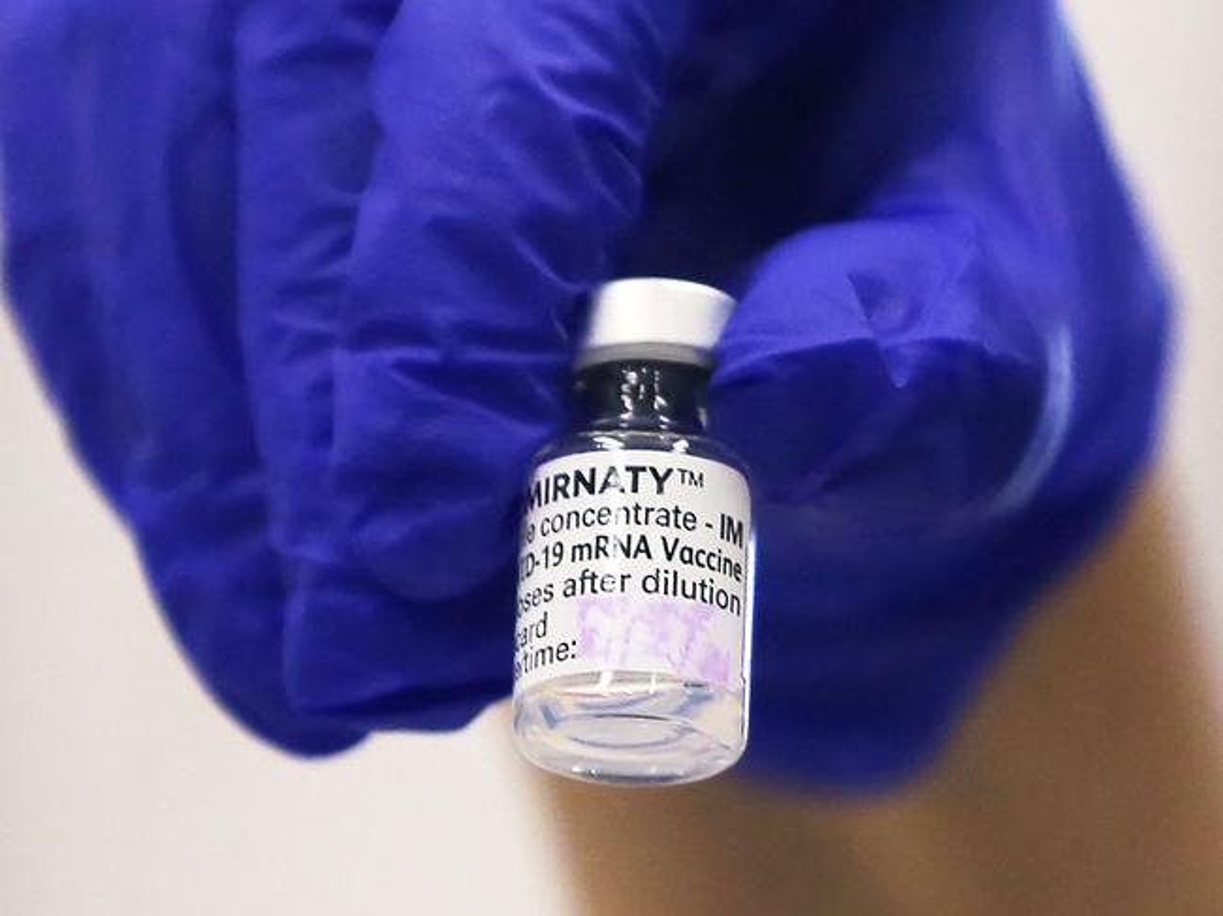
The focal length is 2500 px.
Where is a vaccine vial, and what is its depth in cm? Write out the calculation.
Location: (638, 557)
Edge pixels: (623, 783), (653, 279)
Size in pixels = √((653 − 623)² + (783 − 279)²) = 505 px
True size ≈ 3.7 cm
Depth = focal length × true size / size in pixels = 2500 × 3.7 / 505 = 18.3 cm
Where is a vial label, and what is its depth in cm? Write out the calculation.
Location: (635, 568)
Edge pixels: (518, 610), (749, 527)
Size in pixels = √((749 − 518)² + (610 − 527)²) = 245 px
True size ≈ 1.8 cm
Depth = focal length × true size / size in pixels = 2500 × 1.8 / 245 = 18.4 cm
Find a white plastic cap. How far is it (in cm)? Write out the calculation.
Location: (653, 322)
Edge pixels: (586, 331), (729, 313)
Size in pixels = √((729 − 586)² + (331 − 313)²) = 144 px
True size ≈ 1.1 cm
Depth = focal length × true size / size in pixels = 2500 × 1.1 / 144 = 19.1 cm
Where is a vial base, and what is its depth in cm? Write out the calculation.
Location: (629, 728)
Edge pixels: (514, 723), (746, 732)
Size in pixels = √((746 − 514)² + (732 − 723)²) = 232 px
True size ≈ 1.7 cm
Depth = focal length × true size / size in pixels = 2500 × 1.7 / 232 = 18.3 cm
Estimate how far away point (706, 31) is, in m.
0.221
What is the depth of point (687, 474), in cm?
18.1
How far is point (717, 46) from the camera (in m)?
0.224
